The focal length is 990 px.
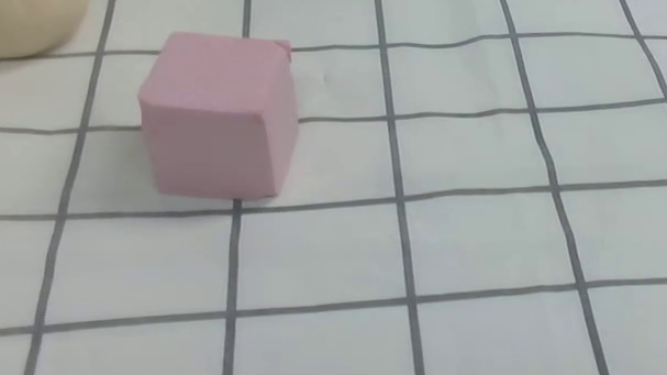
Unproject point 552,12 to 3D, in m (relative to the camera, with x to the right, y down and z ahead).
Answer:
(0.082, -0.067, 0.373)

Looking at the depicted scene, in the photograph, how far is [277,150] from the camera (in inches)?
11.77

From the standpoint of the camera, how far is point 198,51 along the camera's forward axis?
306 millimetres

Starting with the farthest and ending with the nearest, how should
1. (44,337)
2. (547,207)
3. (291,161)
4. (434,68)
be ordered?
(434,68) > (291,161) > (547,207) > (44,337)

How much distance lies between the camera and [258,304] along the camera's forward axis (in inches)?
10.86

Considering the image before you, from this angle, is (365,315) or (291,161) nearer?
(365,315)

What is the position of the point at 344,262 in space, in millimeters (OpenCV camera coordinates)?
(3, 21, 285)

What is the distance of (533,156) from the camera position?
312 mm

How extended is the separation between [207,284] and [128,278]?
2.2 cm

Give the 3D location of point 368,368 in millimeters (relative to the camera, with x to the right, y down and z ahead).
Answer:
(9, 46, 256)

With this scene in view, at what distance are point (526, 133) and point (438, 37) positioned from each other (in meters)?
0.06

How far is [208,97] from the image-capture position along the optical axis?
0.29 m

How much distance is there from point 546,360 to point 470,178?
0.07 meters

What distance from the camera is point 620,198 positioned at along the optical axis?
295mm

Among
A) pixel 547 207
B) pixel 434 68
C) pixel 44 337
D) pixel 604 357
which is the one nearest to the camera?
pixel 604 357

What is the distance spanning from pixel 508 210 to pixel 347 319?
0.202 ft

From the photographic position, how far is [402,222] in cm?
29.5

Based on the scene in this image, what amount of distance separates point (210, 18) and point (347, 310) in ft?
0.51

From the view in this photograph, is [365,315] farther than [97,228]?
No

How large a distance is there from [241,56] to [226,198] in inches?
1.67

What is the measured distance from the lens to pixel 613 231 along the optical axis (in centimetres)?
28.5

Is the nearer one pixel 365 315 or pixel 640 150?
pixel 365 315

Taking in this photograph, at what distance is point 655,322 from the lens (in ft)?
0.85
